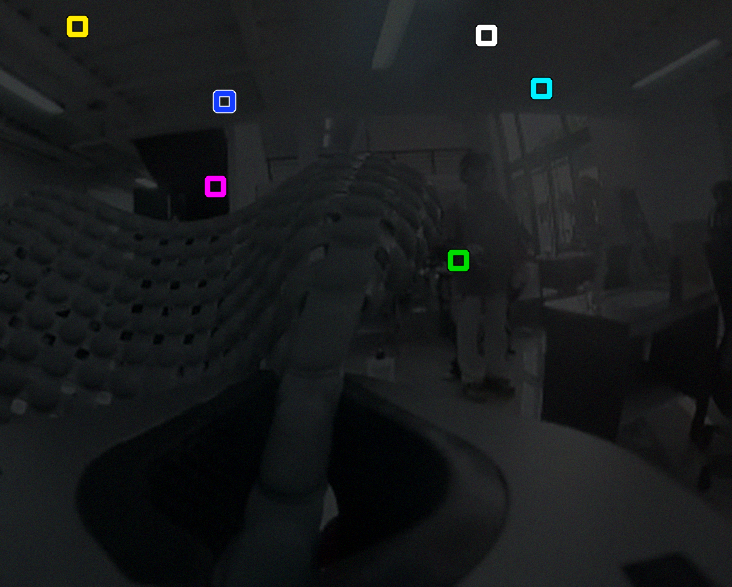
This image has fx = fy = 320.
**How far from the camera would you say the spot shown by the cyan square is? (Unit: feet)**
The camera is 10.9 feet from the spot shown by the cyan square.

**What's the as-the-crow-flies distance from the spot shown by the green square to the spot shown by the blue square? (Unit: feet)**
approx 9.3 feet

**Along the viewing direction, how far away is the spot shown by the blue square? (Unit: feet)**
Its depth is about 9.0 feet.

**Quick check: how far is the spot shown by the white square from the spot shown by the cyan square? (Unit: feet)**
Looks like 6.4 feet.

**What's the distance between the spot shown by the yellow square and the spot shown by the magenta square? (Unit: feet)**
~8.1 feet

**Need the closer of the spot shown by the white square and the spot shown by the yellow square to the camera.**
The spot shown by the yellow square is the nearer one.

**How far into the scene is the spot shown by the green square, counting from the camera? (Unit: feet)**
I'd estimate 6.7 feet.

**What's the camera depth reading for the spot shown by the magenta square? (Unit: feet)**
Maybe 11.8 feet.

